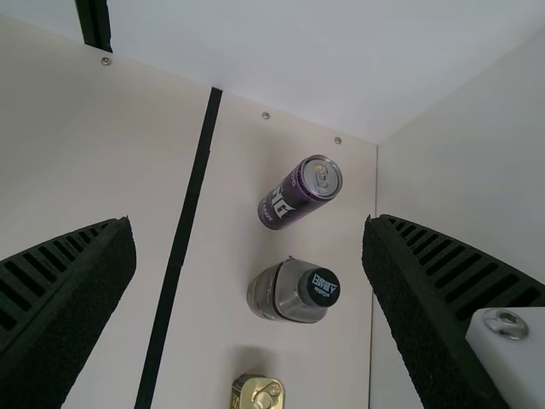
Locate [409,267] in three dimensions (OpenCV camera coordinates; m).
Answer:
(0.035, 0.016, 0.085)

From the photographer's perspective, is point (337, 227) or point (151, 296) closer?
point (151, 296)

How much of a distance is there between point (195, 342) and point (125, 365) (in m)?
0.083

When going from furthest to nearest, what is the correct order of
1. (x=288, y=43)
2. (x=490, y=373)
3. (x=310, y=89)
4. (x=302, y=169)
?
(x=310, y=89) > (x=288, y=43) > (x=302, y=169) > (x=490, y=373)

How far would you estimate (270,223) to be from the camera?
1.601 ft

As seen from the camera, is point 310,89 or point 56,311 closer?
point 56,311

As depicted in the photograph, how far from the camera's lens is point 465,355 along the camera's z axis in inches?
2.38

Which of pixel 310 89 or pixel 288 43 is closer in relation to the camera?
pixel 288 43

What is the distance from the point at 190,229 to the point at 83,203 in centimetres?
13.9

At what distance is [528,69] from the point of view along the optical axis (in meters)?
0.385

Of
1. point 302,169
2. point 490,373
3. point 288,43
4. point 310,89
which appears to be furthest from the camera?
point 310,89

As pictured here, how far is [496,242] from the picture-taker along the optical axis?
1.209ft

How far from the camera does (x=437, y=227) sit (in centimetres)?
45.2

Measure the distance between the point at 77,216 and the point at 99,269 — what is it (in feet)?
1.269

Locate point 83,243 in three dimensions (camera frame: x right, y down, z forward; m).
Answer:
(-0.054, 0.011, 0.094)

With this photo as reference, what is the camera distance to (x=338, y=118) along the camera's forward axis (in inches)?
22.98

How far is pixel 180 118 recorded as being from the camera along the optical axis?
51.1cm

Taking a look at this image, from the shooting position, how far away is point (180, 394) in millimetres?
400

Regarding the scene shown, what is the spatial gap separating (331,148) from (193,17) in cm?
30.2

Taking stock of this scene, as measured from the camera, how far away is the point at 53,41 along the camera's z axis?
47.7 cm

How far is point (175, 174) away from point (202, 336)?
0.740ft

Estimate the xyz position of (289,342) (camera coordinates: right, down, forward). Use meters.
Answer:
(0.022, 0.194, 0.466)

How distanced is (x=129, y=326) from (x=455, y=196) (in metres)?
0.445
